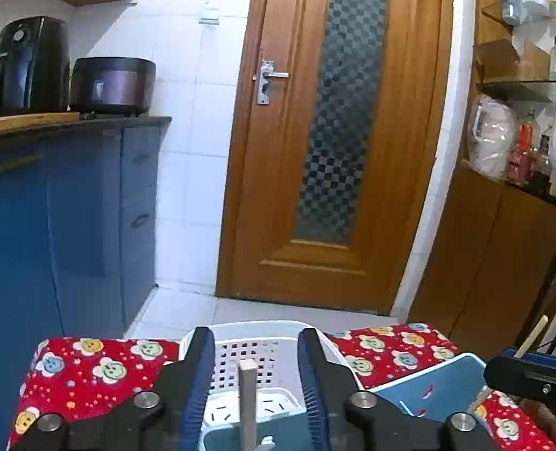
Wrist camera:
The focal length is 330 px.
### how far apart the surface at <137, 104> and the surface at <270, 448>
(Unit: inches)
44.4 inches

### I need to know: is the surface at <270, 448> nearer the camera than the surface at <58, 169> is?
yes

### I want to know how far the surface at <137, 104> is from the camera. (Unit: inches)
39.9 inches

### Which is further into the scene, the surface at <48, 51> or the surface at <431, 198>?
the surface at <431, 198>

